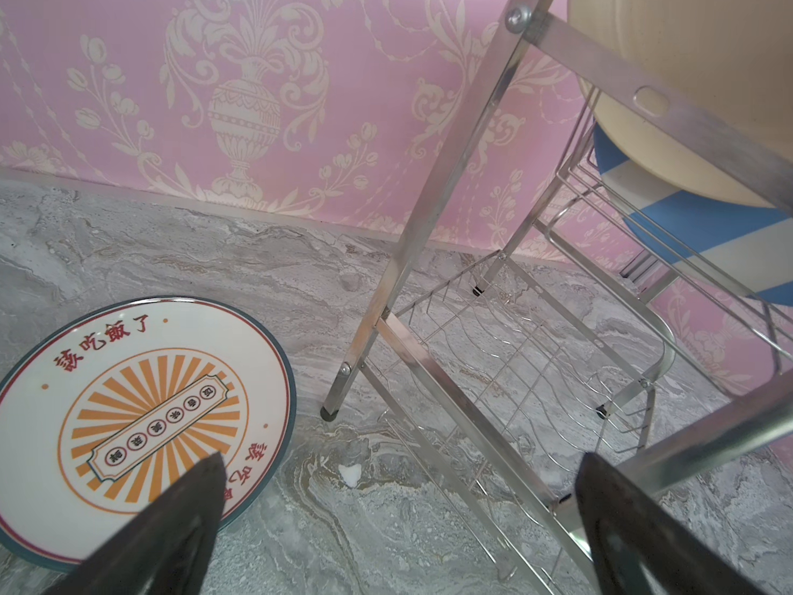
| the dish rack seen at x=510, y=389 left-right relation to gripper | right |
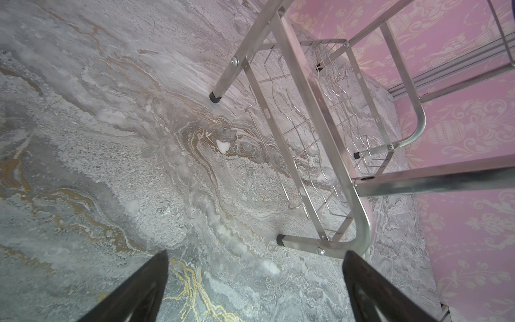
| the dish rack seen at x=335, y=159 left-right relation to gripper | right |
